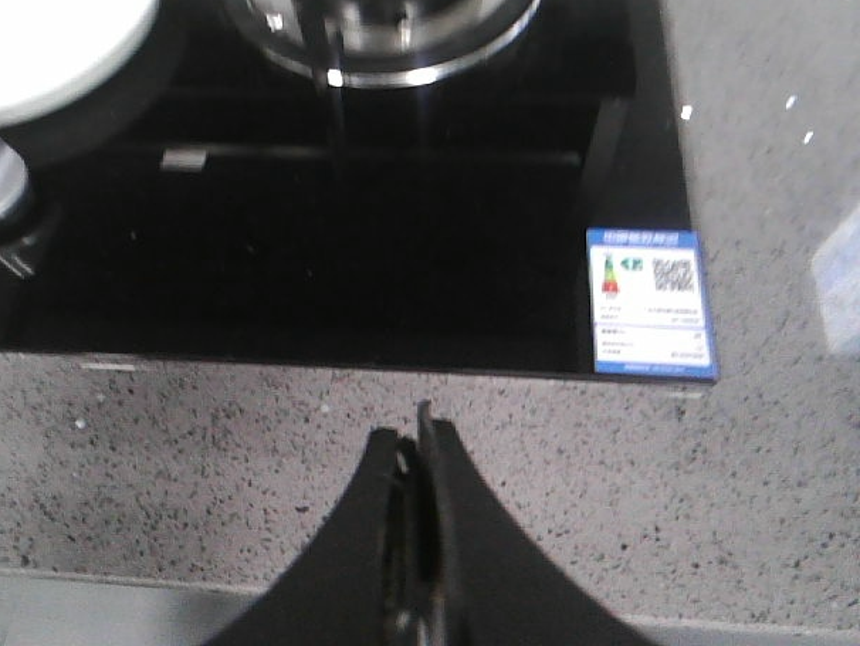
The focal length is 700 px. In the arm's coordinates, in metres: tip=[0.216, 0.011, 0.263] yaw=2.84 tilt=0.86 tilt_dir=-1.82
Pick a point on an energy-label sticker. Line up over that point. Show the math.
Energy-label sticker: pixel (649, 301)
Spot straight below the gripper: (445, 584)
Offset right in the image ≈ 0.089 m
Offset up in the image ≈ 0.106 m
Image right, in the arm's axes = (cos(yaw), sin(yaw)) = (cos(2.84), sin(2.84)) = (-0.955, 0.297)
Image up, in the arm's axes = (-sin(yaw), cos(yaw)) = (-0.297, -0.955)
Move = offset right * image right + offset up * image up = 0.089 * (-0.955, 0.297) + 0.106 * (-0.297, -0.955) = (-0.116, -0.075) m
Goal = tip + move = (0.216, 0.011) + (-0.116, -0.075) = (0.100, -0.064) m
Distance to move = sqrt((-0.116)^2 + (-0.075)^2) = 0.138 m
Lined up to begin with (within 0.02 m)? 0.138 >= 0.02, so no
